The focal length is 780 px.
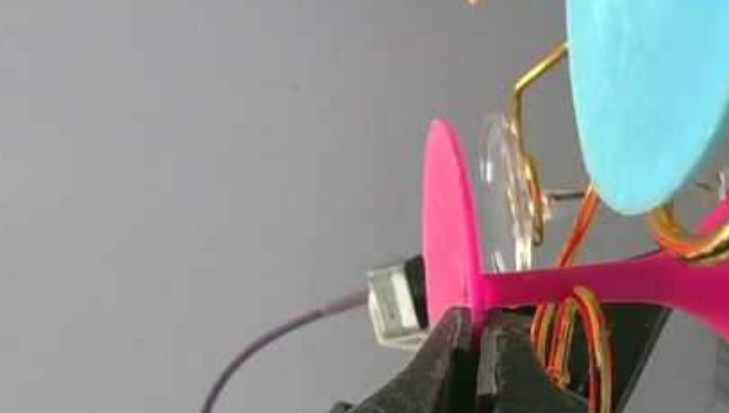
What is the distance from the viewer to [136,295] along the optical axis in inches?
30.79

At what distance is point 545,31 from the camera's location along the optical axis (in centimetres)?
74.0

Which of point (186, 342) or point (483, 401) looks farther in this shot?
point (186, 342)

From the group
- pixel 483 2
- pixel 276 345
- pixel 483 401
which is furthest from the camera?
pixel 276 345

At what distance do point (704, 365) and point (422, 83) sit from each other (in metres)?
0.43

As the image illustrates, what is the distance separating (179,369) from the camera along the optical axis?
79.2cm

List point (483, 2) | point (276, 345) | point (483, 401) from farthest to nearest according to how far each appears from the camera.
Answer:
point (276, 345), point (483, 2), point (483, 401)

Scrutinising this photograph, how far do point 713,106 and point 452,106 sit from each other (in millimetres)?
693

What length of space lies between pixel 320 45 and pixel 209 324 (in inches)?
11.29

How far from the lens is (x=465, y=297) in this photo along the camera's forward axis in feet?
0.51

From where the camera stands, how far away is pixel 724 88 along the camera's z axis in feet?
0.21

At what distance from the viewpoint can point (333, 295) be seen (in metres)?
0.78

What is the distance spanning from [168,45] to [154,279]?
217mm

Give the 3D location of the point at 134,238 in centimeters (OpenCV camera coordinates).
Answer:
(-20.8, 3.1, 77.4)

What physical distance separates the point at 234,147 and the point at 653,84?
27.19 inches

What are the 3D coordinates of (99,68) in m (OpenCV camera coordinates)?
(-0.230, -0.122, 0.752)

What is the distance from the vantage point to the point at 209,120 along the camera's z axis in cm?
75.7

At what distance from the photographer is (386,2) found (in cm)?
73.9

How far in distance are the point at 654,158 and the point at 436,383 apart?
41mm

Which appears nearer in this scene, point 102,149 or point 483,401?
point 483,401

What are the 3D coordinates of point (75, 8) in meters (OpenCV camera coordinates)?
(-0.247, -0.173, 0.745)

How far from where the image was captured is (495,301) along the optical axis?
147 mm

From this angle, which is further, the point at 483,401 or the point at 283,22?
the point at 283,22
